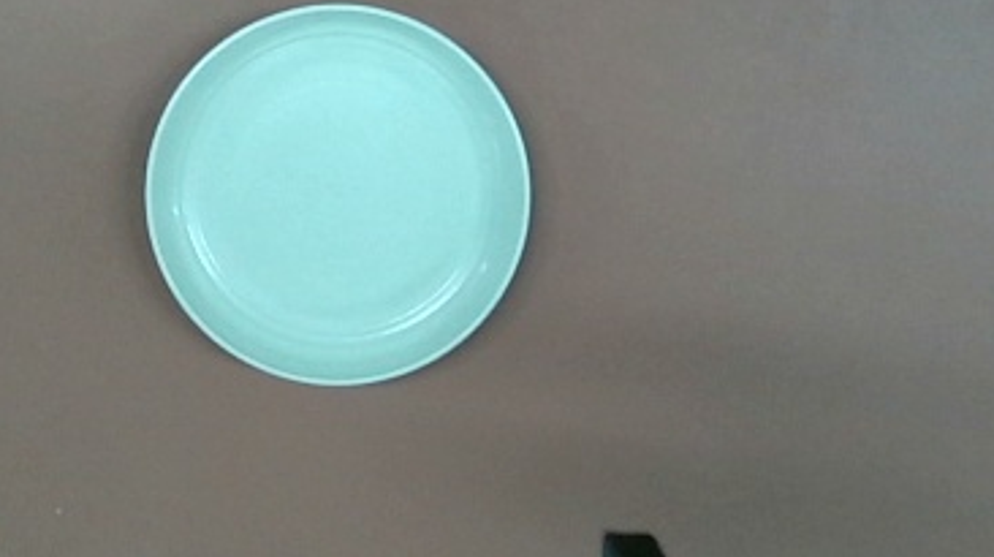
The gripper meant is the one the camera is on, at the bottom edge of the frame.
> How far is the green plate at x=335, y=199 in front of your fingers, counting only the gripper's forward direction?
40.2 cm
